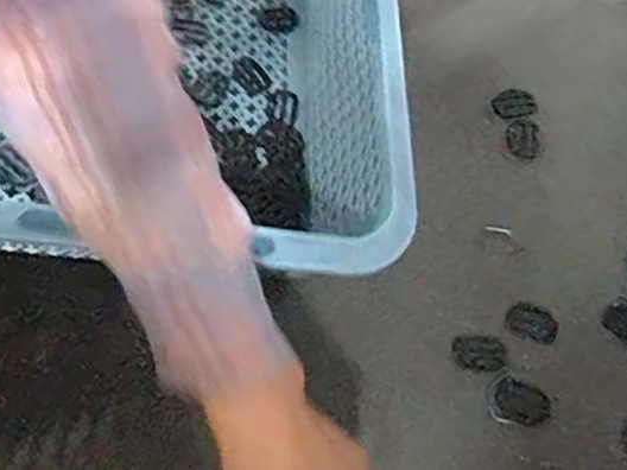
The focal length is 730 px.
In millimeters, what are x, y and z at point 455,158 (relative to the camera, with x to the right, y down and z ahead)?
(108, -58, 564)

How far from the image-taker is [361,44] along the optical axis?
1.631 feet

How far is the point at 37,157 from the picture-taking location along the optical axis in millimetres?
292

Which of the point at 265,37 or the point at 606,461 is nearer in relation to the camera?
the point at 606,461

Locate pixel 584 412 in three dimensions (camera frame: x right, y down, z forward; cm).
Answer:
(17.5, 11.5, 48.4)

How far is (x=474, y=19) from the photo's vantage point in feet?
2.06

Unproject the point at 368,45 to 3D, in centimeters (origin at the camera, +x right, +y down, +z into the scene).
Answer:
(3.6, -12.6, 48.9)

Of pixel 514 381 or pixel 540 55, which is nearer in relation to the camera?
pixel 514 381

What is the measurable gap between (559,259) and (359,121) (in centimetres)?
18.1

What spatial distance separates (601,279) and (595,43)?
0.697 feet

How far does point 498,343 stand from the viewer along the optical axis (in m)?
0.50

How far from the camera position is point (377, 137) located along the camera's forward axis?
45.7 cm

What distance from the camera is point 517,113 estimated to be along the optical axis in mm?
590

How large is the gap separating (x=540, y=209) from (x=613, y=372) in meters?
0.13

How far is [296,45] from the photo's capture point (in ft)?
1.97

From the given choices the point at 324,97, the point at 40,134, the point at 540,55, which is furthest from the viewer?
the point at 540,55

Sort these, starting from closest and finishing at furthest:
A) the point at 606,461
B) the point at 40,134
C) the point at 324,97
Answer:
the point at 40,134 < the point at 606,461 < the point at 324,97

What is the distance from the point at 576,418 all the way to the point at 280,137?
283 mm

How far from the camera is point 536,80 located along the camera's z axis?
1.987 feet

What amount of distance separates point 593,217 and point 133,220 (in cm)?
38.8

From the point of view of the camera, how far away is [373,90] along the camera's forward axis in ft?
1.55

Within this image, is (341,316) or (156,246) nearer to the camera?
(156,246)
